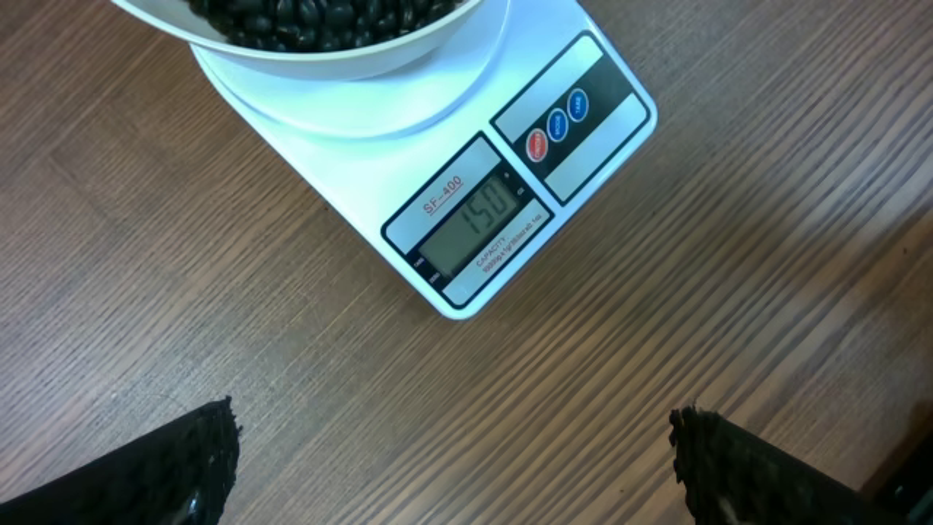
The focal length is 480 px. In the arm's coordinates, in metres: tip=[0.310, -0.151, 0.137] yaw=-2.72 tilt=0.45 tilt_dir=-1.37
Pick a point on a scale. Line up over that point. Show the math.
Scale: pixel (458, 150)
Where the gripper would land: (435, 323)
Gap right in the image ≈ 0.009 m
Gap up in the image ≈ 0.084 m
Image right, in the arm's axes = (cos(yaw), sin(yaw)) = (cos(-2.72), sin(-2.72)) = (-0.912, -0.409)
Image up, in the arm's axes = (-sin(yaw), cos(yaw)) = (0.409, -0.912)
Move = gap right × image right + gap up × image up = 0.009 × (-0.912, -0.409) + 0.084 × (0.409, -0.912) = (0.026, -0.080) m
Goal = tip + move = (0.310, -0.151) + (0.026, -0.080) = (0.336, -0.231) m
Length of the move = √(0.026² + (-0.080)²) = 0.084 m
Lined up before moving (within 0.02 m)? 0.084 ≥ 0.02, so no
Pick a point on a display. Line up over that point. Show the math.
Display: pixel (477, 219)
Where the gripper would land: (435, 323)
Gap right in the image ≈ 0.019 m
Gap up in the image ≈ 0.053 m
Image right, in the arm's axes = (cos(yaw), sin(yaw)) = (cos(-2.72), sin(-2.72)) = (-0.912, -0.409)
Image up, in the arm's axes = (-sin(yaw), cos(yaw)) = (0.409, -0.912)
Move = gap right × image right + gap up × image up = 0.019 × (-0.912, -0.409) + 0.053 × (0.409, -0.912) = (0.004, -0.056) m
Goal = tip + move = (0.310, -0.151) + (0.004, -0.056) = (0.314, -0.207) m
Length of the move = √(0.004² + (-0.056)²) = 0.056 m
Lined up before moving (within 0.02 m)? 0.056 ≥ 0.02, so no
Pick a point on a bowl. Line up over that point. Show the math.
Bowl: pixel (371, 60)
Where the gripper would land: (435, 323)
Gap right in the image ≈ -0.025 m
Gap up in the image ≈ 0.094 m
Image right, in the arm's axes = (cos(yaw), sin(yaw)) = (cos(-2.72), sin(-2.72)) = (-0.912, -0.409)
Image up, in the arm's axes = (-sin(yaw), cos(yaw)) = (0.409, -0.912)
Move = gap right × image right + gap up × image up = -0.025 × (-0.912, -0.409) + 0.094 × (0.409, -0.912) = (0.061, -0.076) m
Goal = tip + move = (0.310, -0.151) + (0.061, -0.076) = (0.371, -0.227) m
Length of the move = √(0.061² + (-0.076)²) = 0.097 m
Lined up before moving (within 0.02 m)? 0.097 ≥ 0.02, so no
